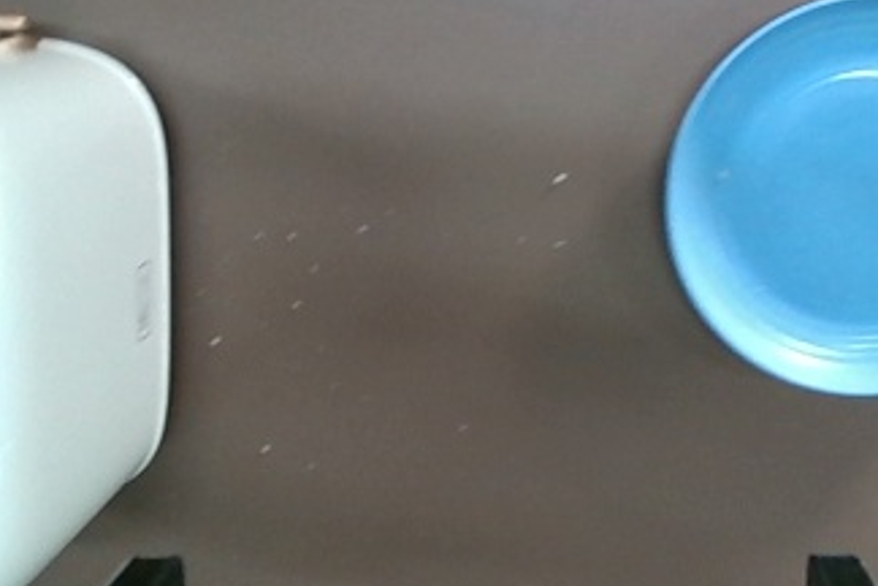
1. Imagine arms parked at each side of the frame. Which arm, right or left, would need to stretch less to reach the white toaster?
Left.
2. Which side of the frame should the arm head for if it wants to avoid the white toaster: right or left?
Right.
